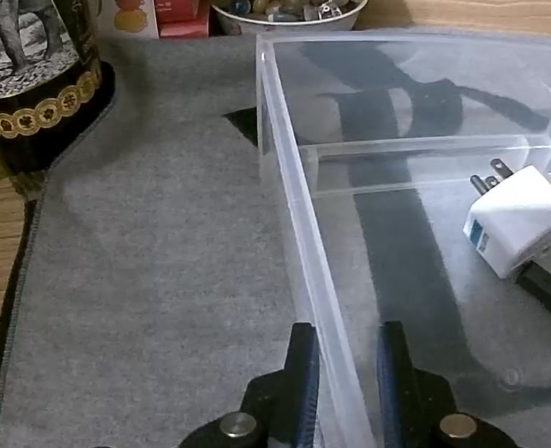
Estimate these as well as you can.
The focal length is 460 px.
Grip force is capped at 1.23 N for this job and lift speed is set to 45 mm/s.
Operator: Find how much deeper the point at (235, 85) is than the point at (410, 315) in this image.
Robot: 0.080 m
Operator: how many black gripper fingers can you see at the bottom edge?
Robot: two
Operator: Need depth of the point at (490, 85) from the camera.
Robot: 0.189 m
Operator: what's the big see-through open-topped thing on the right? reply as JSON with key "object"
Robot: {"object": "clear plastic bin"}
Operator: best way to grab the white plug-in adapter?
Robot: by its white body, avoiding the metal prongs
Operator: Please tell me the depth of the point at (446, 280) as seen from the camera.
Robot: 0.185 m
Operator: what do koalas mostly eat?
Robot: eucalyptus leaves
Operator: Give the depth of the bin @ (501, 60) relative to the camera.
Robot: 0.178 m
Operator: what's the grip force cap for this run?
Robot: The grip force is capped at 1.23 N.
